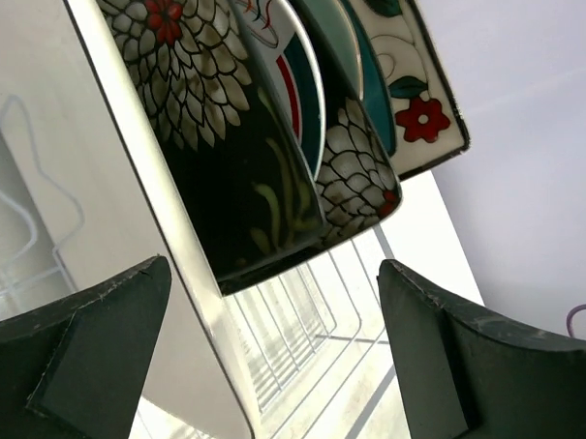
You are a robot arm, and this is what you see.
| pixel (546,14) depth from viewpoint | 0.646m. |
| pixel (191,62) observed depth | 0.204m. |
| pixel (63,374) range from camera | 0.080m. |
